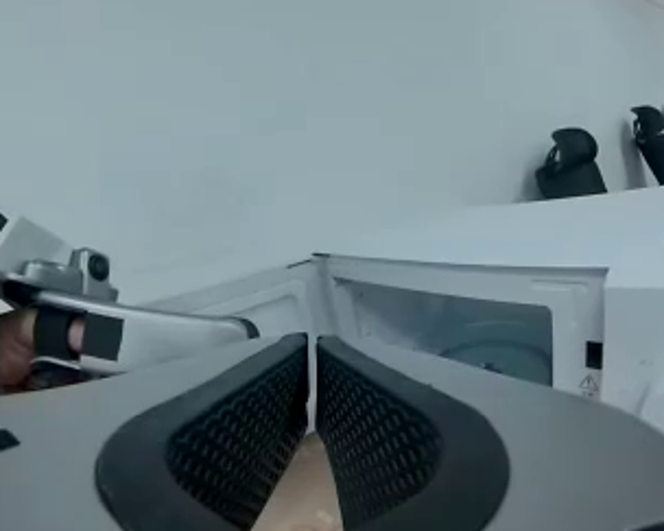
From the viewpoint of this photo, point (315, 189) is 995 mm away.
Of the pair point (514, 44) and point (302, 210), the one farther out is point (514, 44).
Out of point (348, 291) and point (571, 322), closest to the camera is point (571, 322).
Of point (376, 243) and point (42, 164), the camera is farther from point (42, 164).
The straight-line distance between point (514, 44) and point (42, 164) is 1925 mm.
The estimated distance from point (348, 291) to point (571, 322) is 290 mm.
